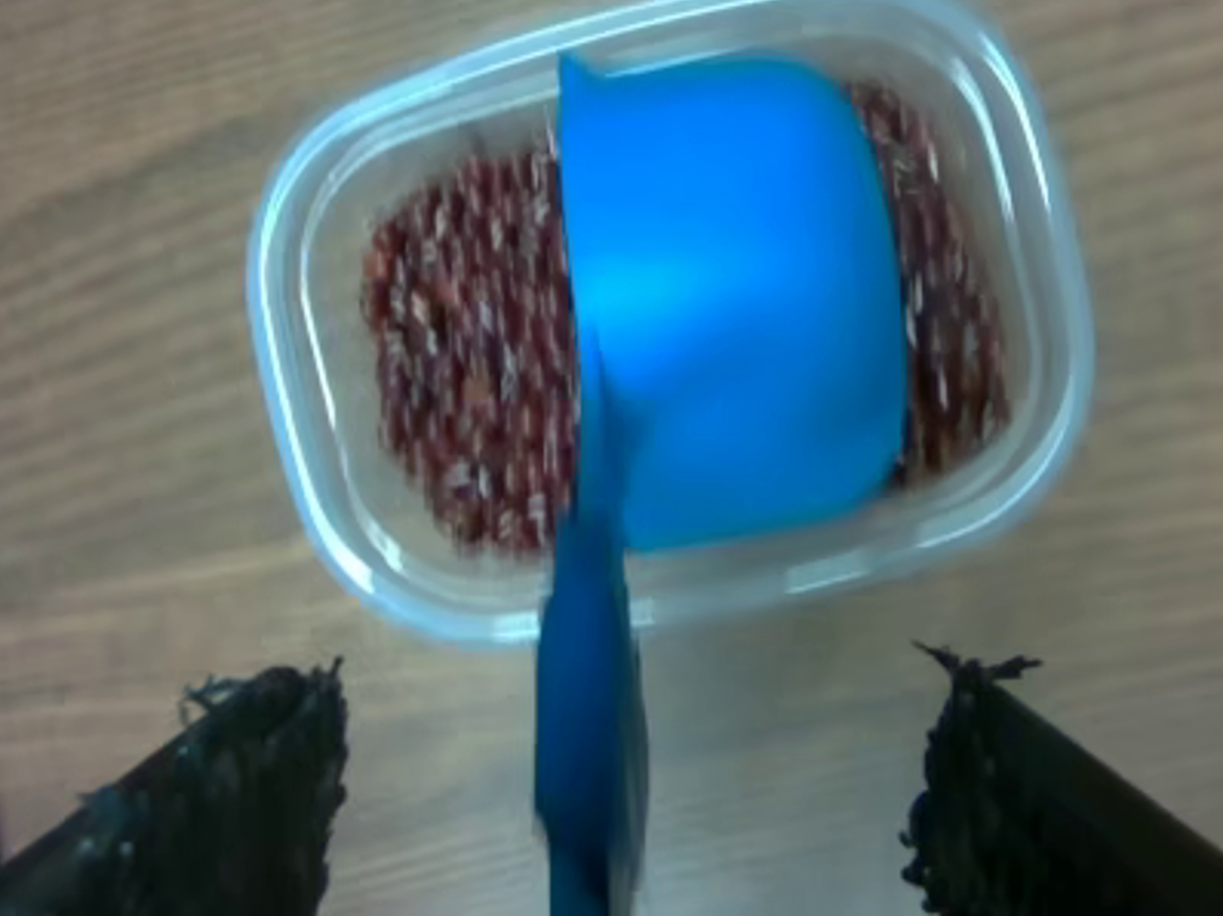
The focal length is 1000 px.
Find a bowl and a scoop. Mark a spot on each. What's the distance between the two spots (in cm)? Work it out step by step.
Bowl: at (861, 23), depth ~ 19.4 cm
Scoop: at (732, 265), depth ~ 14.1 cm
Offset in the image plane ~ 6.0 cm
Depth offset = 19.4 - 14.1 = 5.3 cm
Total distance = sqrt(offset in the image plane**2 + depth offset**2) = sqrt(6.0**2 + 5.3**2) = 8.0 cm
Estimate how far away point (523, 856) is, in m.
0.274
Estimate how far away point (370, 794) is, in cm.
27.7
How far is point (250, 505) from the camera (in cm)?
27.7
